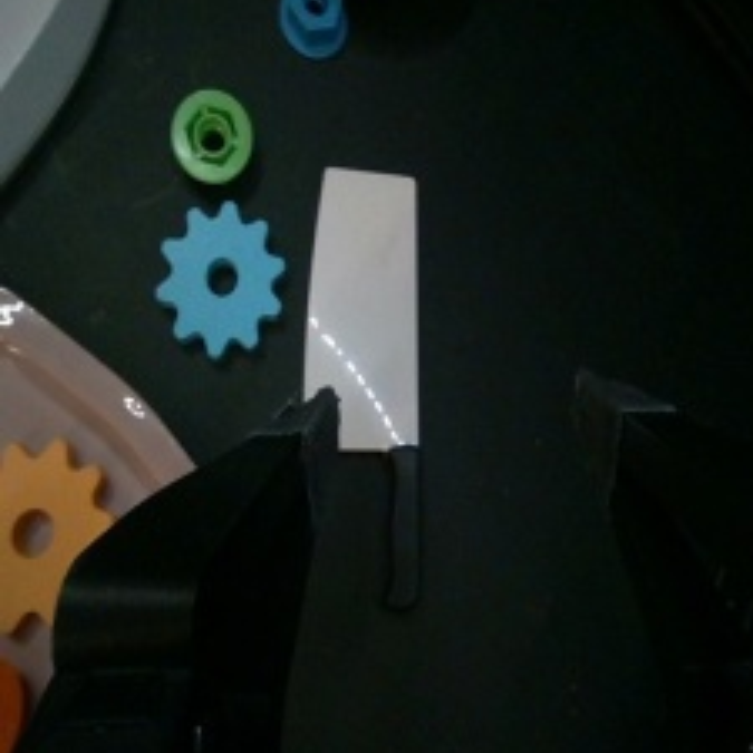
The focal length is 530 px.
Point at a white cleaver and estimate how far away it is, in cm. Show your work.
Pixel: (369, 312)
Edge pixels: (306, 388), (416, 388)
Span in the image = 416 - 306 = 110 px
Actual span: about 5.3 cm
Depth = focal length * actual span / span in the image = 530 * 5.3 / 110 = 25.5 cm
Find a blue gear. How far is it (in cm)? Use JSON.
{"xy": [219, 279], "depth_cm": 24.5}
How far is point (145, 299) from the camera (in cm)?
23.7
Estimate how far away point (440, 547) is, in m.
0.25
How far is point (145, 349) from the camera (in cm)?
23.4
